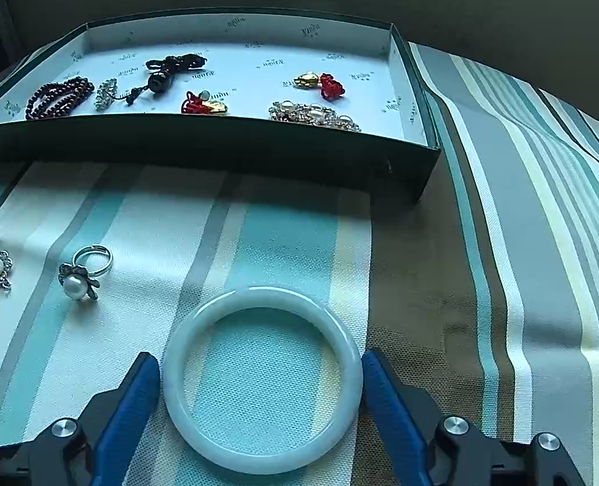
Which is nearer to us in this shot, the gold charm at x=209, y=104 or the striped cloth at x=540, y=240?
The striped cloth
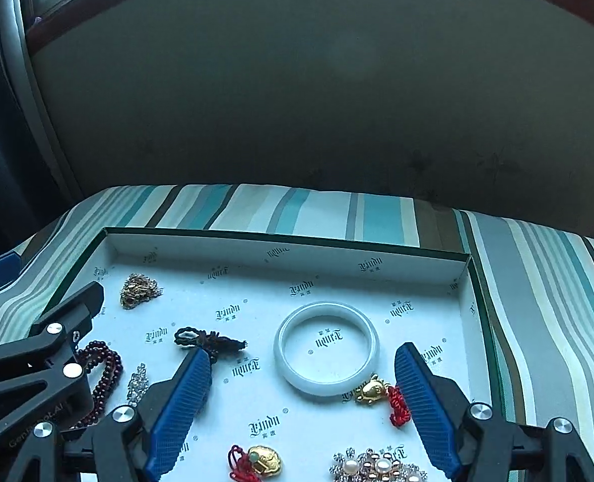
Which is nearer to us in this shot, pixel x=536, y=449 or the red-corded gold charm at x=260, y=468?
Pixel x=536, y=449
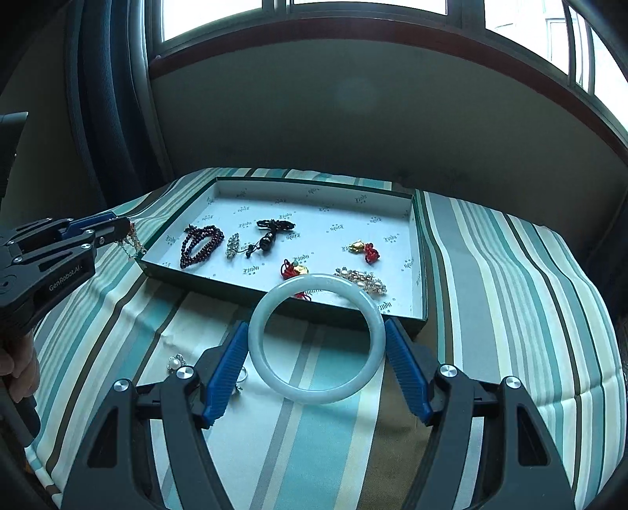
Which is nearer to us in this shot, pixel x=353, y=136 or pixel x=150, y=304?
Pixel x=150, y=304
